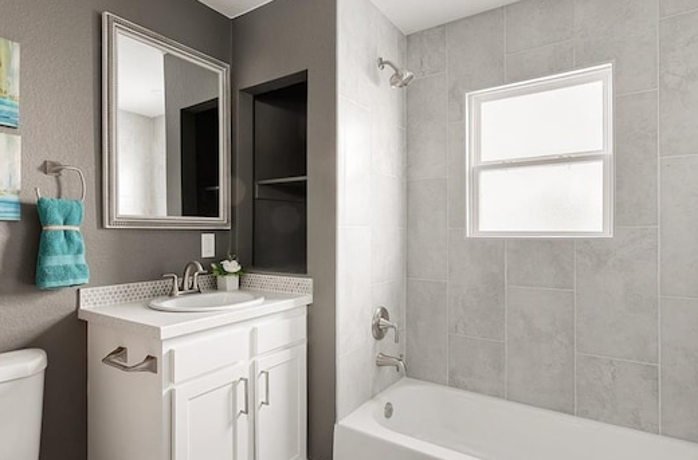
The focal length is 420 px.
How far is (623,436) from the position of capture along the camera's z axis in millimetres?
2017

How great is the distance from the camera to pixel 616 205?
2.07 metres

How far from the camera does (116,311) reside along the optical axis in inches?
65.3

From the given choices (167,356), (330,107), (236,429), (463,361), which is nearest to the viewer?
(167,356)

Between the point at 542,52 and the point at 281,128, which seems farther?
the point at 281,128

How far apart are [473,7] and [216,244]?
1.97m

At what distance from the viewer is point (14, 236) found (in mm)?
1488

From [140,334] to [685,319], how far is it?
2.28 meters

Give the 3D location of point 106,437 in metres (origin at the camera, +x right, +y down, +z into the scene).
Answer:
(-0.97, 0.83, 1.62)

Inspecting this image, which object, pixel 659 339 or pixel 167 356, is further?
pixel 659 339

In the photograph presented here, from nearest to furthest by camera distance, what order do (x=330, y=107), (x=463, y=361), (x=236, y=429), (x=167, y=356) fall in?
(x=167, y=356) → (x=236, y=429) → (x=330, y=107) → (x=463, y=361)

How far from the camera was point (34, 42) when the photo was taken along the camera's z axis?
1.54 m

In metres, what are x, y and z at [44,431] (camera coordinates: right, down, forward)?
(-1.19, 0.78, 1.57)

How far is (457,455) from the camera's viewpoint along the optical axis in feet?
5.78

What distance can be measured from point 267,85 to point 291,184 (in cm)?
62

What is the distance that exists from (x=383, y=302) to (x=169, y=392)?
4.29ft

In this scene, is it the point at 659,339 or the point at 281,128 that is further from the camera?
the point at 281,128

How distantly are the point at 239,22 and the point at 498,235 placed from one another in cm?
194

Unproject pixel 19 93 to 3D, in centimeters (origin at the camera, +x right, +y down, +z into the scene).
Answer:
(-124, -52, 149)

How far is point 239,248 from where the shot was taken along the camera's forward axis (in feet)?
7.97

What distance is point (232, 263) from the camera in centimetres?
225

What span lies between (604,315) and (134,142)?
2.39 metres

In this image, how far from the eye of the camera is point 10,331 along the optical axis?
1478 mm
